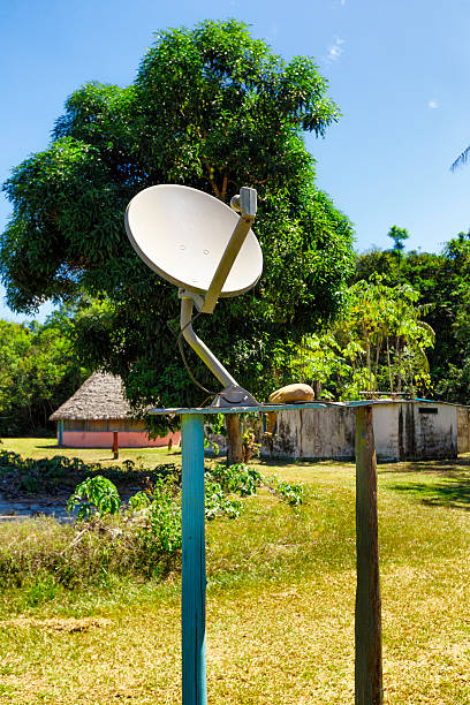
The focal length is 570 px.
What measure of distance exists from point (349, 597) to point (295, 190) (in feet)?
30.6

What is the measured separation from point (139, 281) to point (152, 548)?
5.95m

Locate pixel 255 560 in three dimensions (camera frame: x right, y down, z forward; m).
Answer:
(0.27, 2.76, 7.60)

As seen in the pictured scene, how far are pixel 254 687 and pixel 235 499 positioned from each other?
5.83 meters

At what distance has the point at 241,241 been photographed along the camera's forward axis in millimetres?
3393

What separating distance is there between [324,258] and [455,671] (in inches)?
381

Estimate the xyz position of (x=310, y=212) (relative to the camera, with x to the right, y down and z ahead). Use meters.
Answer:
(1.73, -3.22, 13.17)

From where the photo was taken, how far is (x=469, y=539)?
9.00m

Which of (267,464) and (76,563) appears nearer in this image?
(76,563)

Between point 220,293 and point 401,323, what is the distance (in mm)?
17698

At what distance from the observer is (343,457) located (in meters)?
23.5

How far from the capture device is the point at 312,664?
184 inches

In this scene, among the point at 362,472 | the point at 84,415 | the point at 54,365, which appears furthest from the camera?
the point at 54,365

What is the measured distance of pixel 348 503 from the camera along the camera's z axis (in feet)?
36.2

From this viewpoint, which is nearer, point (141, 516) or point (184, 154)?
point (141, 516)

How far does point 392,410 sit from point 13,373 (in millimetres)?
29667

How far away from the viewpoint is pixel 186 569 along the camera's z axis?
3.29 m

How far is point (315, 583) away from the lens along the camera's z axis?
6.85 m

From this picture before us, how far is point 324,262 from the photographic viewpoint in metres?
12.9

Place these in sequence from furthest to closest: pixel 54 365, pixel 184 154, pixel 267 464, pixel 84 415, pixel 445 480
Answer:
1. pixel 54 365
2. pixel 84 415
3. pixel 267 464
4. pixel 445 480
5. pixel 184 154

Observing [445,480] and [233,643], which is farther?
[445,480]

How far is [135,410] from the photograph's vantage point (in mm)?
13820

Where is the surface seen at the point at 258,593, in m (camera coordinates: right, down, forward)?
(0.27, 2.74, 6.50)
